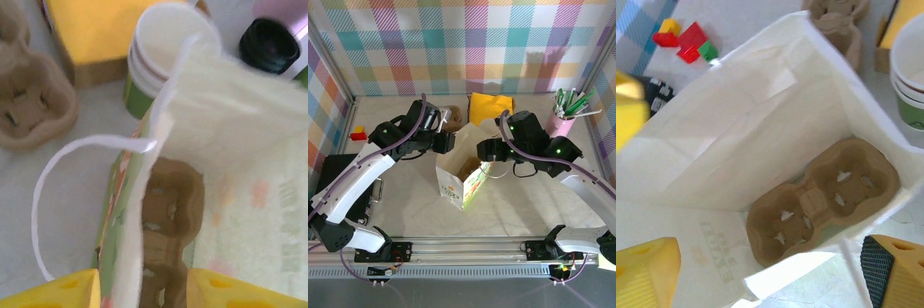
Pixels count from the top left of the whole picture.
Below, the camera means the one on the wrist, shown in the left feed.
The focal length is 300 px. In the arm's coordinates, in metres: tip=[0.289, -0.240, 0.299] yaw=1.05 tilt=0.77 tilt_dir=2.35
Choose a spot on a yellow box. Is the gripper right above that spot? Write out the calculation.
Yellow box: at (96, 29)
Spot straight below the gripper: (83, 265)
Error right in the image ~ -0.001 m
Error up in the image ~ 0.301 m
Image right, in the arm's axes = (cos(yaw), sin(yaw)) = (cos(1.05), sin(1.05)) = (0.498, 0.867)
Image up, in the arm's axes = (-sin(yaw), cos(yaw)) = (-0.867, 0.498)
Move = error right * image right + error up * image up = -0.001 * (0.498, 0.867) + 0.301 * (-0.867, 0.498) = (-0.261, 0.149) m
Goal = tip + move = (0.289, -0.240) + (-0.261, 0.149) = (0.028, -0.091) m
Length of the move = sqrt((-0.261)**2 + 0.149**2) = 0.301 m
Lined up (within 0.02 m)? 0.301 >= 0.02, so no
